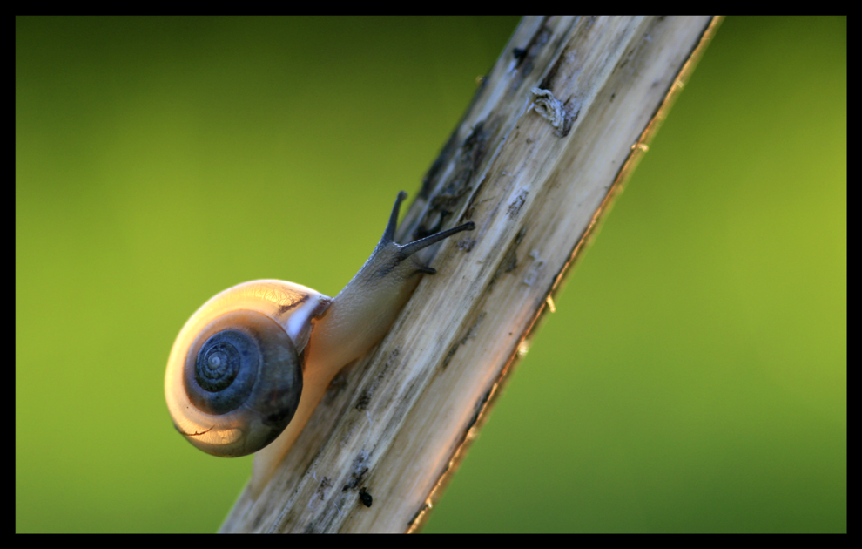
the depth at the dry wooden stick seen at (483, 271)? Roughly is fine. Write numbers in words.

five centimetres

